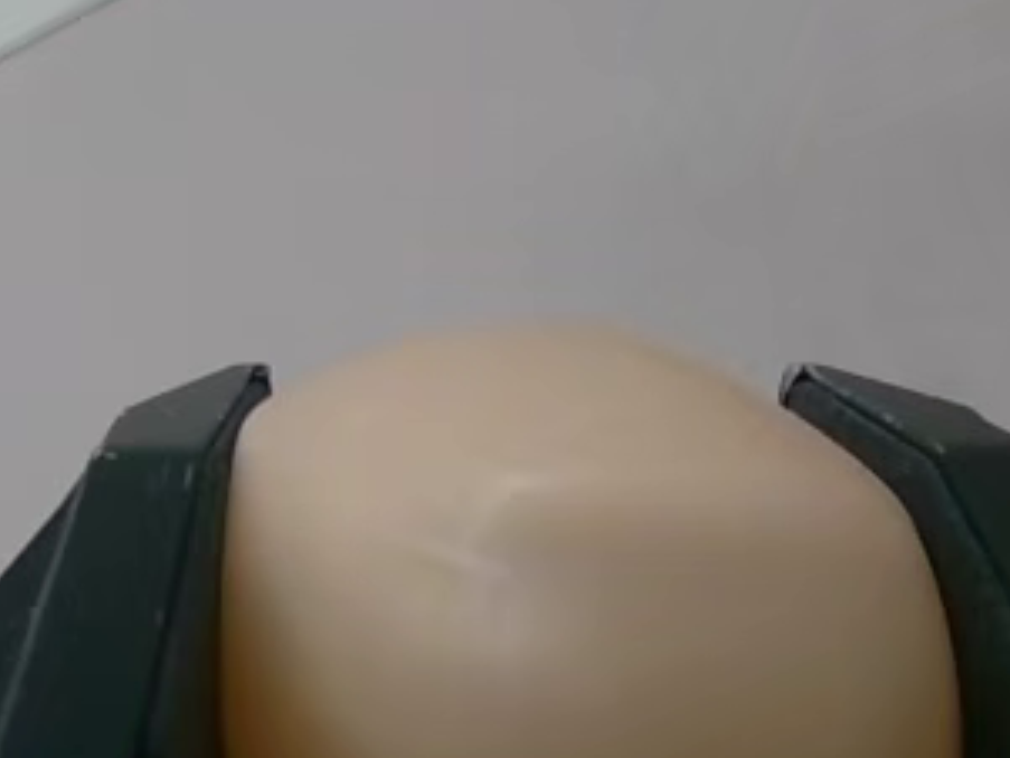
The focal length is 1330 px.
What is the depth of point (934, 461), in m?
0.078
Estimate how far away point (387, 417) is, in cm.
7.7
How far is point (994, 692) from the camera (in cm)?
6.7
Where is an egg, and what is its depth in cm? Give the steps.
Position in the image: (592, 665)
Opposite edges: (223, 687), (954, 687)
Apparent size = 954 - 223 = 731 px
Actual size: about 3.9 cm
Depth = focal length * actual size / apparent size = 1330 * 3.9 / 731 = 7.1 cm
